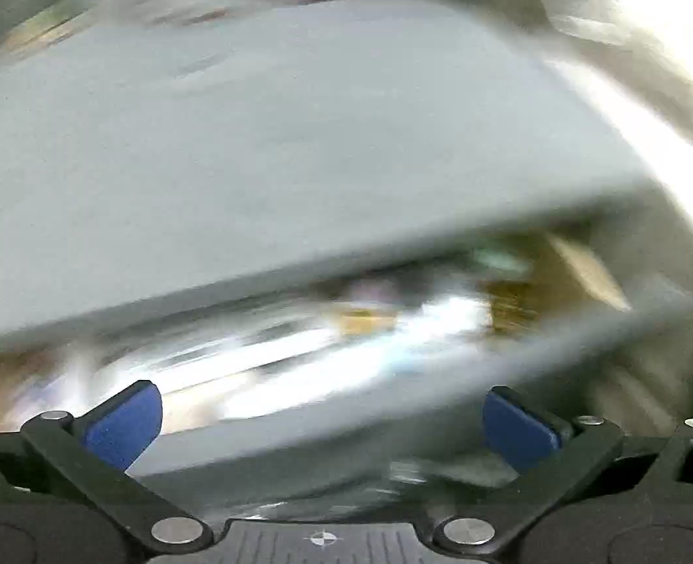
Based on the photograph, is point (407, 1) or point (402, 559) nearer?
point (402, 559)

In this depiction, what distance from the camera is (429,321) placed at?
242 mm

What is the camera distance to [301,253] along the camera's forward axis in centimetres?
26.1

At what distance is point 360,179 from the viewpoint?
0.296 metres

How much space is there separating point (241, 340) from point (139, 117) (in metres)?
0.211

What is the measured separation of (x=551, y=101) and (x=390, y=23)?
0.172 m

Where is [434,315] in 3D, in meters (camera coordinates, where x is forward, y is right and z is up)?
(0.244, 0.043, -0.016)

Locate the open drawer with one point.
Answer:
(340, 437)

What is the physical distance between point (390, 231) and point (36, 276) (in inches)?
8.07

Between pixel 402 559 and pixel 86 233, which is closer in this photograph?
pixel 402 559

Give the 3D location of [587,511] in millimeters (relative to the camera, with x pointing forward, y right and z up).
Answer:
(62, 36, -33)

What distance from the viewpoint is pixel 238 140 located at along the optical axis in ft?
1.047

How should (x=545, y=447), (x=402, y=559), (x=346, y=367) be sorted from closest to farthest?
1. (x=402, y=559)
2. (x=545, y=447)
3. (x=346, y=367)

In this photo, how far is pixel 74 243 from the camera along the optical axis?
0.266 meters

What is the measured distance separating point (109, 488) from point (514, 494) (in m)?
0.064

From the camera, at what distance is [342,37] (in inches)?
16.00

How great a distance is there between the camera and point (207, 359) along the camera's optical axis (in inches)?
8.94

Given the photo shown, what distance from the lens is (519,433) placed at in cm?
11.2
